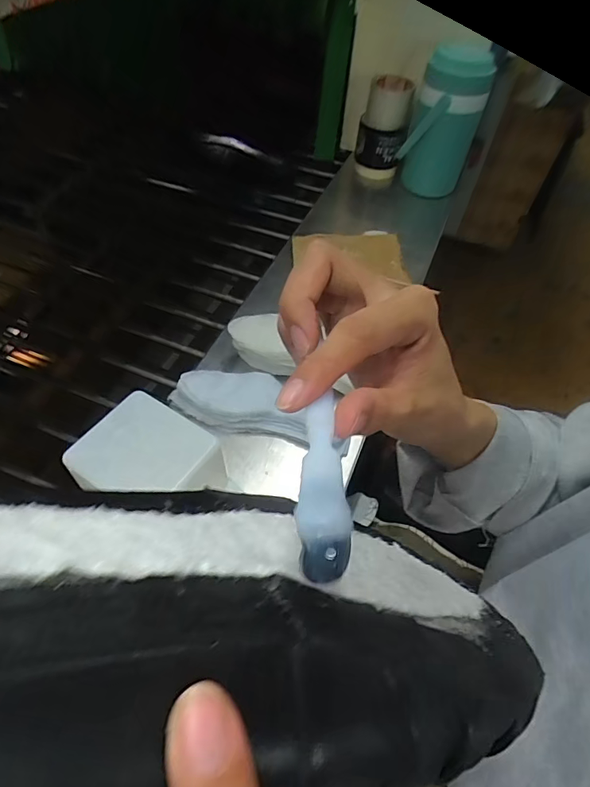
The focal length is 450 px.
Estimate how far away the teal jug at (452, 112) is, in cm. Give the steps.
Edges: (469, 45), (418, 196)
Physical size: about 29.3 cm
Apparent size = sqrt((469 - 418)^2 + (196 - 45)^2) = 159 px
Distance from the camera = focal length * physical size / apparent size = 450 * 29.3 / 159 = 82.9 cm
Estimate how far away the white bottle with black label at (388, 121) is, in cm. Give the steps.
Edges: (392, 75), (373, 181)
Physical size: about 21.4 cm
Apparent size = sqrt((392 - 373)^2 + (181 - 75)^2) = 108 px
Distance from the camera = focal length * physical size / apparent size = 450 * 21.4 / 108 = 89.2 cm
